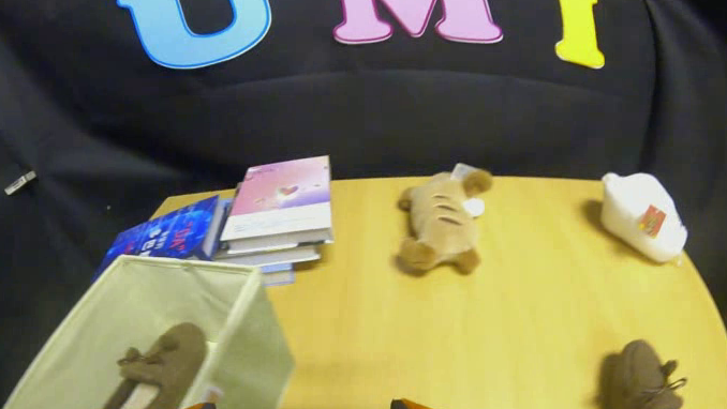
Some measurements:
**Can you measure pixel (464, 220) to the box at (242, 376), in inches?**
16 in

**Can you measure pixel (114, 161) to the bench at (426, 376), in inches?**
38 in

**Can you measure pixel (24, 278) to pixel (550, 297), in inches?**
47 in

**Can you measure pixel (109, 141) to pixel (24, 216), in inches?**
14 in

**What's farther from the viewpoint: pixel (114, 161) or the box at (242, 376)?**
Pixel (114, 161)

